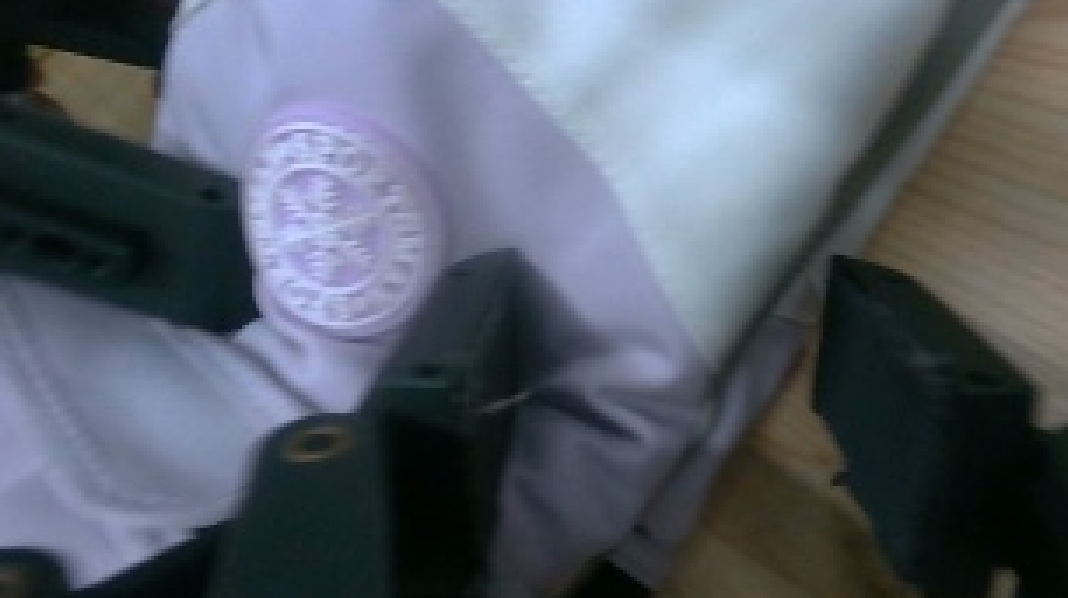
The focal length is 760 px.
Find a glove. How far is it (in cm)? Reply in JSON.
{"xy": [586, 22], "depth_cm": 8.7}
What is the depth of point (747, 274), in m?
0.089
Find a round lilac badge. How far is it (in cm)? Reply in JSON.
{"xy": [337, 225], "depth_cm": 9.5}
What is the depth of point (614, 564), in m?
0.096
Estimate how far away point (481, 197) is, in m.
0.094
